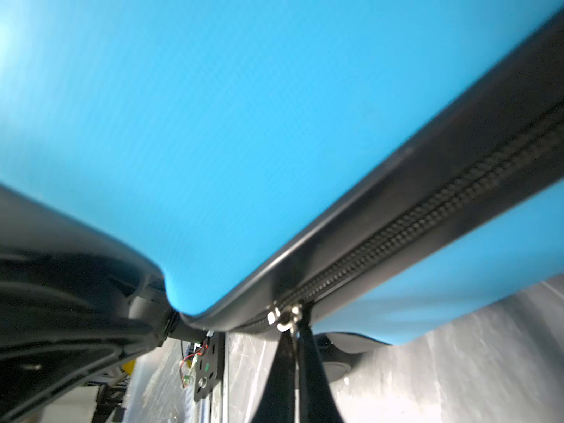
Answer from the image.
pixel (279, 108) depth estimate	1.8 inches
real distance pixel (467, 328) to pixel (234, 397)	11.0 inches
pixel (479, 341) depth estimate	5.2 inches
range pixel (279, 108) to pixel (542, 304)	6.6 inches
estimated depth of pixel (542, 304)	4.6 inches
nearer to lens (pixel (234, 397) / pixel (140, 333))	pixel (140, 333)
